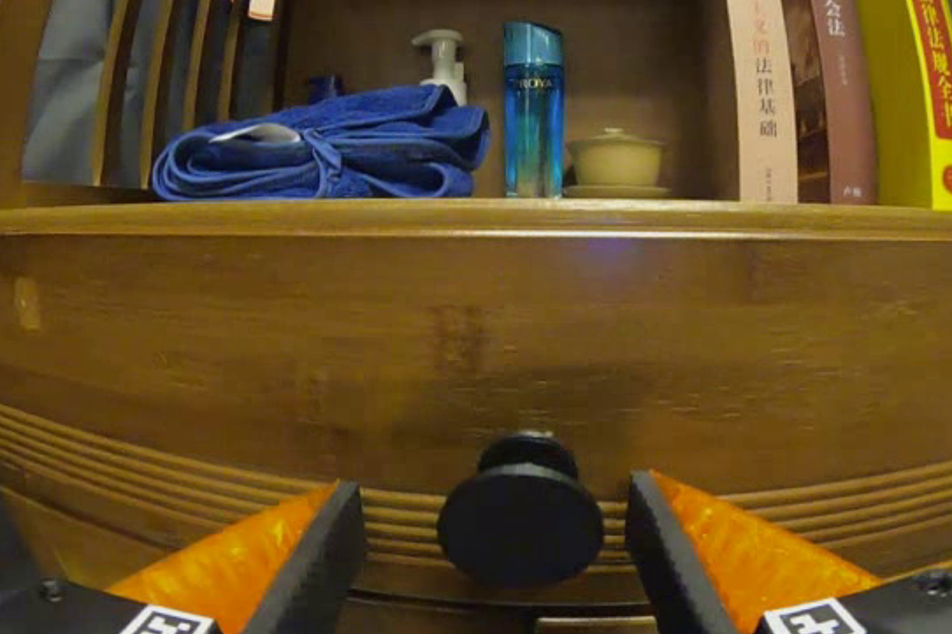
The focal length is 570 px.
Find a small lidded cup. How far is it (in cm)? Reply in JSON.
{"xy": [613, 160], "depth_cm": 49.7}
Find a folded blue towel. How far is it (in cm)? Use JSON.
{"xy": [327, 148], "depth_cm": 31.2}
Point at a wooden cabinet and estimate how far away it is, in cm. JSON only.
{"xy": [547, 327], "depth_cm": 17.7}
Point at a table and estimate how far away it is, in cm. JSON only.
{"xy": [547, 216], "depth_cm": 17.7}
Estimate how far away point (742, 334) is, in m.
0.171
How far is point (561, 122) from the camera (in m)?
0.534
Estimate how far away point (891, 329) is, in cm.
16.6
